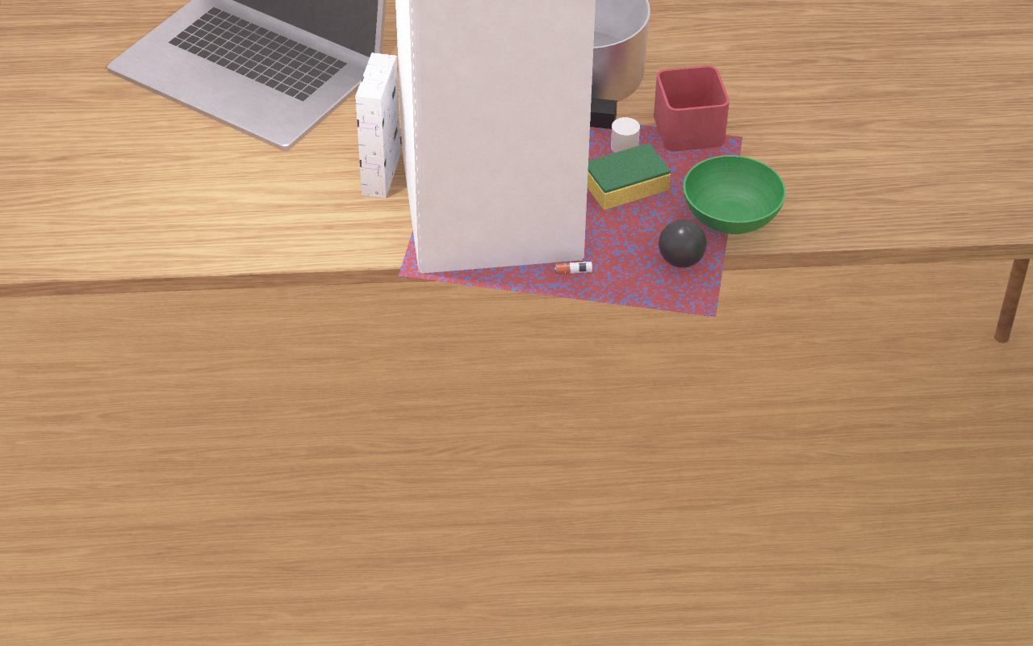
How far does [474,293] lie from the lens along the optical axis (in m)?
3.85

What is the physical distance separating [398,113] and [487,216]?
271mm

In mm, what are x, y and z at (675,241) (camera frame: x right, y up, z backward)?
(218, 112, -2695)

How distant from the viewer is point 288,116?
116.09 inches

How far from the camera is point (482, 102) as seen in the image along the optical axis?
2530 mm

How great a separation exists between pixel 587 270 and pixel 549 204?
0.12m

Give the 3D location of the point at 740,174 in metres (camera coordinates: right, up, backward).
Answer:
(0.322, 0.213, -2.839)

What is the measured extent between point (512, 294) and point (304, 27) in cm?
92.4

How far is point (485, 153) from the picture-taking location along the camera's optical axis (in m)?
2.59

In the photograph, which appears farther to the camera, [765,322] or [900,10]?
[765,322]

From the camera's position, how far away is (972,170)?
113.88 inches

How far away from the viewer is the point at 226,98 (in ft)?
9.77

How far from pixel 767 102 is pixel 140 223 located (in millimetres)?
958

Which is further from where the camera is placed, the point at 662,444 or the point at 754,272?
the point at 754,272

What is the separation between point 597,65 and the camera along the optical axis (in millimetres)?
2930

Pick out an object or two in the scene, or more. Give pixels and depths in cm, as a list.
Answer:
- ball [682,243]: 269.3 cm
- bowl [733,193]: 284.1 cm

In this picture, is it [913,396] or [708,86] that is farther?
[913,396]

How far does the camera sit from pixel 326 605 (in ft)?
10.87
